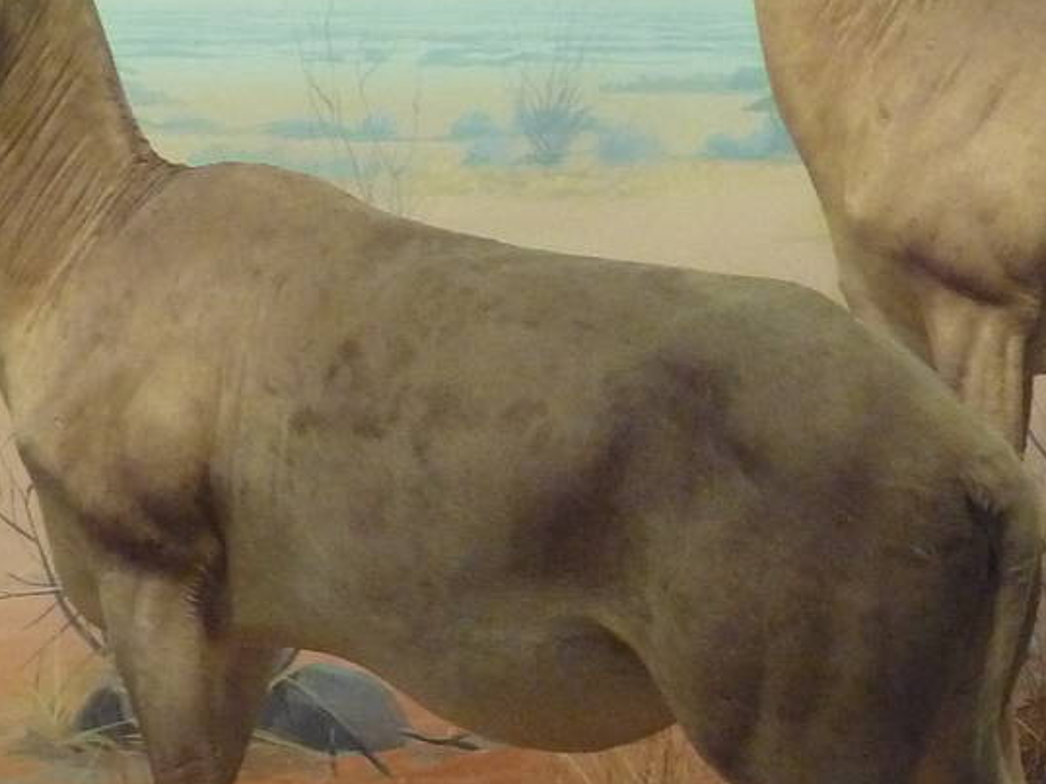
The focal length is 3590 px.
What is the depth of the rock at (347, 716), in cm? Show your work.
Opposite edges: (265, 696), (417, 741)
Actual size ≈ 23.7 cm
Apparent size = √((417 - 265)² + (741 - 696)²) = 159 px
Depth = focal length × actual size / apparent size = 3590 × 23.7 / 159 = 535.1 cm
